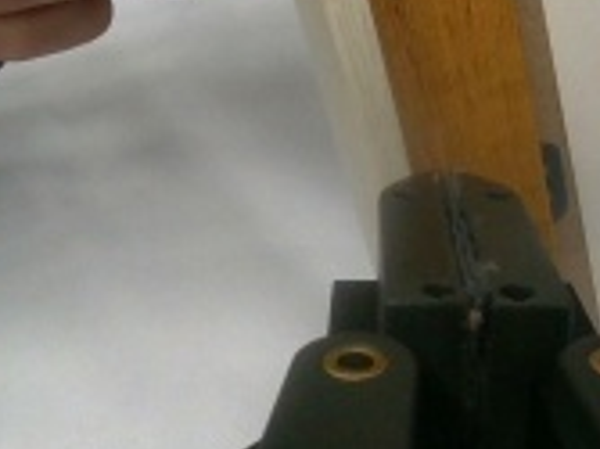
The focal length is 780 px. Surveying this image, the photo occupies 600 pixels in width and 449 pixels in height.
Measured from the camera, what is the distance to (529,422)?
7.8 cm

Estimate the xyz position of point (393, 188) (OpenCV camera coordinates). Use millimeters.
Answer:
(12, -4, 95)

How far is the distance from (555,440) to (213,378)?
12.9 cm

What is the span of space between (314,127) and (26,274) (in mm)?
92

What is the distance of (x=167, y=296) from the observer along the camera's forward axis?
0.21 m

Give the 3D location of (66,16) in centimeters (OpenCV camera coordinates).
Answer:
(-4.9, -4.4, 16.8)

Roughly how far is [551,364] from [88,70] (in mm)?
230

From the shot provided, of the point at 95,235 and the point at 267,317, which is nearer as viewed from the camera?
the point at 267,317

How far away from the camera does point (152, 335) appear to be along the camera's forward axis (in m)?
0.20

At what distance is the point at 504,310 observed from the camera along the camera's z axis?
74mm

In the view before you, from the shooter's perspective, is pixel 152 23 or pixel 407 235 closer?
pixel 407 235

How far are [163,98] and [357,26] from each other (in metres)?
0.18

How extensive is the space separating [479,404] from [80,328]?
15.0 cm

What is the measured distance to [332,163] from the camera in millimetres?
230

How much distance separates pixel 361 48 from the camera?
3.40 inches

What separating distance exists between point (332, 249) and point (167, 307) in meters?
0.05

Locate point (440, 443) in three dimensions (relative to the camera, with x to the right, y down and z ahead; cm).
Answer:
(1.5, 2.3, 8.1)

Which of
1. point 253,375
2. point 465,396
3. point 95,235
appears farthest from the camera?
point 95,235

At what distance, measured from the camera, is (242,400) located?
18.9 cm

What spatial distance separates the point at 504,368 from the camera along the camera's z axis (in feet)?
0.25

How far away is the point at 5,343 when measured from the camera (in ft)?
0.69

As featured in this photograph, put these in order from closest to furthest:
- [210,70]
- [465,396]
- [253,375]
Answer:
[465,396], [253,375], [210,70]
